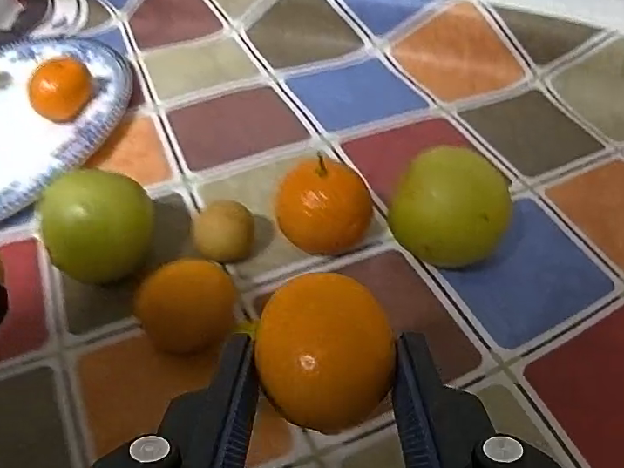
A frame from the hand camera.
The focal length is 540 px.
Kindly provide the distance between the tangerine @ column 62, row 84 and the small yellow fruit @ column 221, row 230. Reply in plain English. Best guess: 6.2 inches.
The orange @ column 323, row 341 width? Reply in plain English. Roughly 1.1 inches.
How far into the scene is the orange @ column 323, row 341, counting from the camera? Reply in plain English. That's 4.1 inches.
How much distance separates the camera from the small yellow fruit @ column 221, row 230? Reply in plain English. 8.6 inches or so.
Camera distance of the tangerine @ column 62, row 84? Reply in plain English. Its depth is about 11.4 inches.
